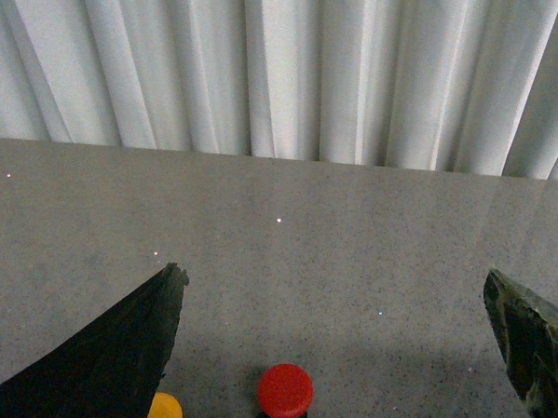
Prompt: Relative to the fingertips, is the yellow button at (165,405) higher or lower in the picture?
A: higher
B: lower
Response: B

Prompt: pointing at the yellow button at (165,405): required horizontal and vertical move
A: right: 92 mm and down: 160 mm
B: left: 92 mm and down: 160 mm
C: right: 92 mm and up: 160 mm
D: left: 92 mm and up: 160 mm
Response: B

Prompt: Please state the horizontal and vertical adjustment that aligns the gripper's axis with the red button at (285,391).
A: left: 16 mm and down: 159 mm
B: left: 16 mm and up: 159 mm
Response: A

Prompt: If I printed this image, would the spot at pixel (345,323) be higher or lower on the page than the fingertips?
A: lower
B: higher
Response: A

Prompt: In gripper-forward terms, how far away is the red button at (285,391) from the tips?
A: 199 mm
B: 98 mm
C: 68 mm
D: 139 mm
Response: C

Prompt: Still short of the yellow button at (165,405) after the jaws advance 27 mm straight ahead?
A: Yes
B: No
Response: A

